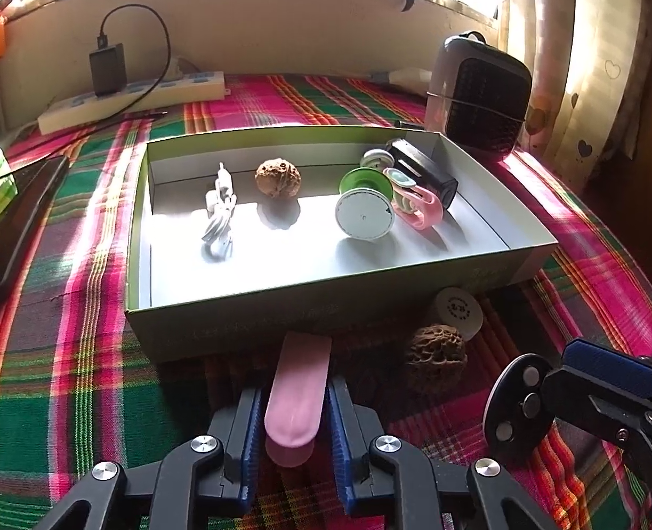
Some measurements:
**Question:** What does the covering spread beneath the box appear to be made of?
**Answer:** Woven fabric

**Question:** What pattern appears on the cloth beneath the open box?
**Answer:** A multicoloured plaid pattern

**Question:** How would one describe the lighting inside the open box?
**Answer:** Bright sunlight with distinct shadows

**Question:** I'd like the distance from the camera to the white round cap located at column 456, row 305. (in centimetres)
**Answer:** Relative to the camera, the white round cap located at column 456, row 305 sits at a depth of 14.7 centimetres.

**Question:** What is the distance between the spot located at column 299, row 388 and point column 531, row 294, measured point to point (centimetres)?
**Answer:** Between the spot located at column 299, row 388 and point column 531, row 294, the distance is 17.8 centimetres.

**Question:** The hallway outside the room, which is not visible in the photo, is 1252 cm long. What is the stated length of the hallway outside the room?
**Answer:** The hallway is stated to be 1252 cm long.

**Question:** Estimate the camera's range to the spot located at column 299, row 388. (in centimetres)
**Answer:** Looking through the camera, the spot located at column 299, row 388 is about 10.2 centimetres away.

